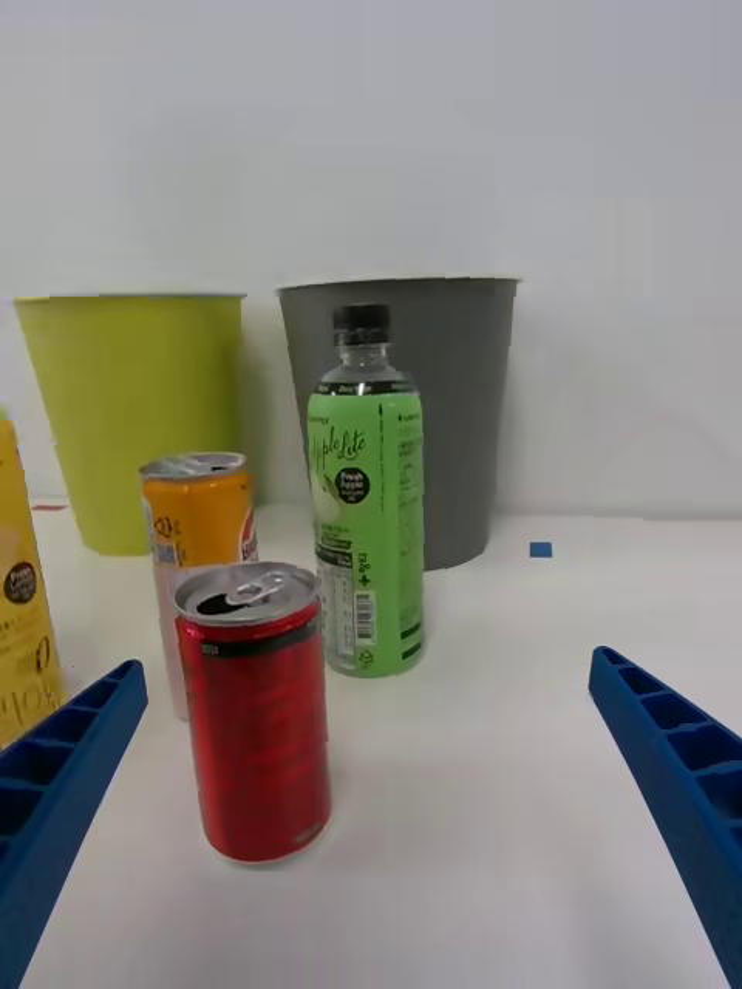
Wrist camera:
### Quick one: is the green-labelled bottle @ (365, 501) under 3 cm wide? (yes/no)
No

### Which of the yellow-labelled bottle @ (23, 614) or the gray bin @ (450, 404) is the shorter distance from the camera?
yellow-labelled bottle

